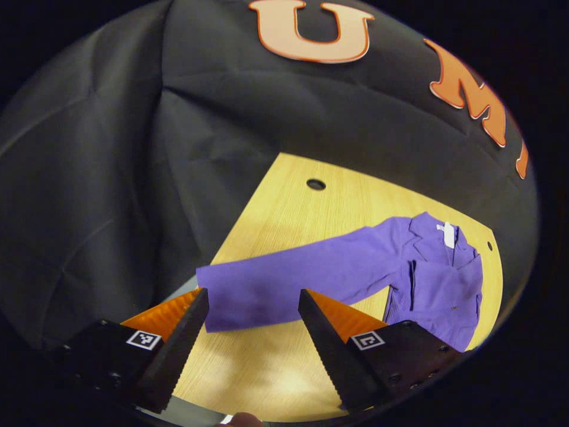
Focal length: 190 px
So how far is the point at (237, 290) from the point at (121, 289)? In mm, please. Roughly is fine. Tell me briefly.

Looks like 536 millimetres.

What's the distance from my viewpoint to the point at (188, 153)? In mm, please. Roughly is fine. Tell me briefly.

About 613 millimetres from the camera.

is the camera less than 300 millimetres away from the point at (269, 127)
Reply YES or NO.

NO.

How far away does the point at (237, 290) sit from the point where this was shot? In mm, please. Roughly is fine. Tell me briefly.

Roughly 283 millimetres from the viewpoint.

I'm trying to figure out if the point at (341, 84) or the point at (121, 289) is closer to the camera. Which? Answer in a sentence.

The point at (341, 84) is closest.

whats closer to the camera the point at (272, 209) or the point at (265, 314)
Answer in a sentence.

The point at (265, 314) is closer to the camera.

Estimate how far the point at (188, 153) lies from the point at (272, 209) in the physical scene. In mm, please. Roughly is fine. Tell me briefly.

Straight line: 440 millimetres.

